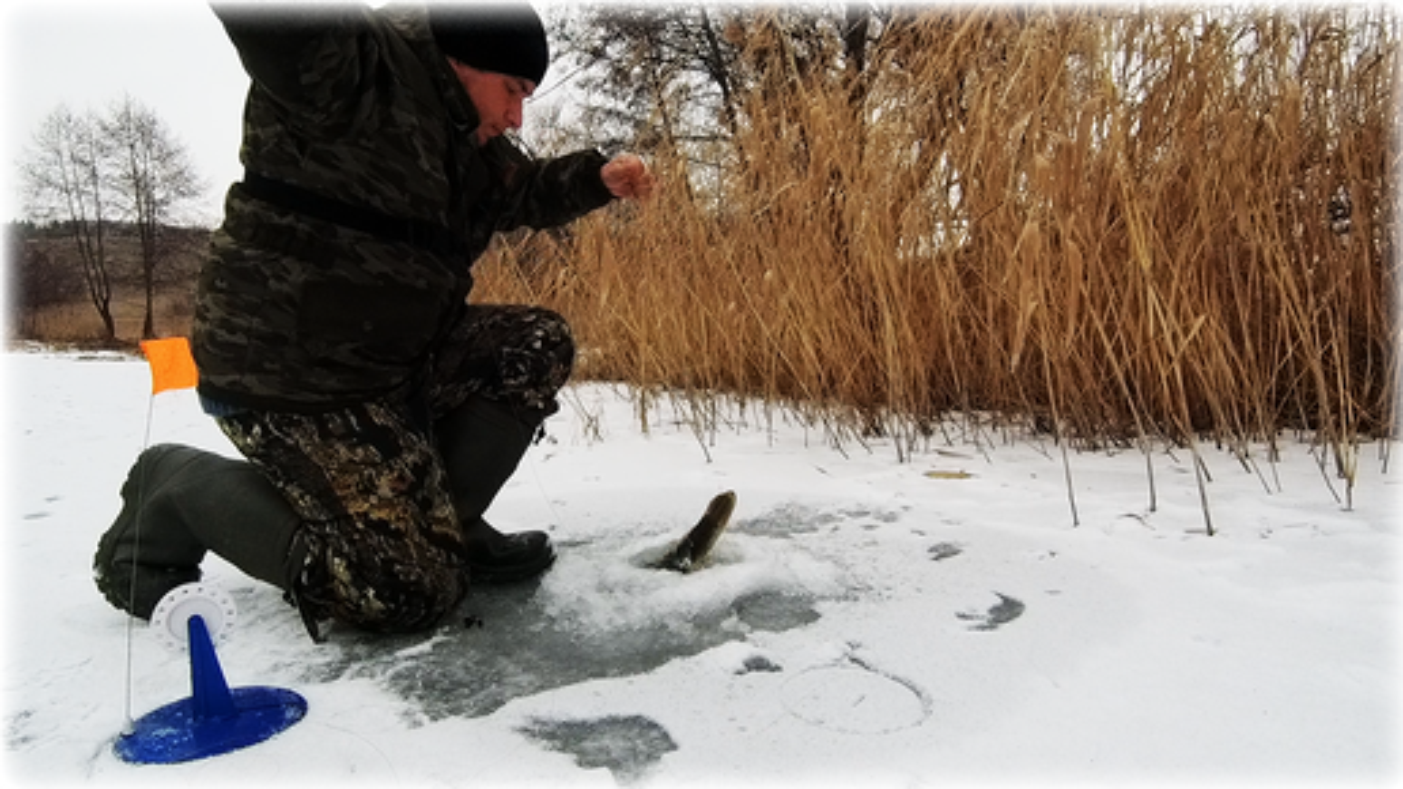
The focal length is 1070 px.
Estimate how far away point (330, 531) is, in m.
1.788
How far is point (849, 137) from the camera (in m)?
3.170
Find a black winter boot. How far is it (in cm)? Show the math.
Position in the image: (191, 526)
Endpoints: (99, 550), (286, 504)
Span in the image = √((286 − 99)² + (550 − 504)²) = 193 px
Real span ≈ 33.8 cm
Distance from the camera = focal length × real span ÷ span in the image = 1070 × 33.8 ÷ 193 = 187.4 cm
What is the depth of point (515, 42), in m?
1.869
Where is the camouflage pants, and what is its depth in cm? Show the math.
Position in the image: (398, 472)
Endpoints: (295, 597), (534, 308)
Span in the image = √((534 − 295)² + (597 − 308)²) = 375 px
Real span ≈ 63.3 cm
Distance from the camera = focal length × real span ÷ span in the image = 1070 × 63.3 ÷ 375 = 180.6 cm
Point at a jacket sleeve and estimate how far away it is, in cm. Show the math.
Position in the image: (545, 186)
Endpoints: (498, 180), (613, 197)
Span in the image = √((613 − 498)² + (197 − 180)²) = 116 px
Real span ≈ 24.6 cm
Distance from the camera = focal length × real span ÷ span in the image = 1070 × 24.6 ÷ 116 = 226.9 cm
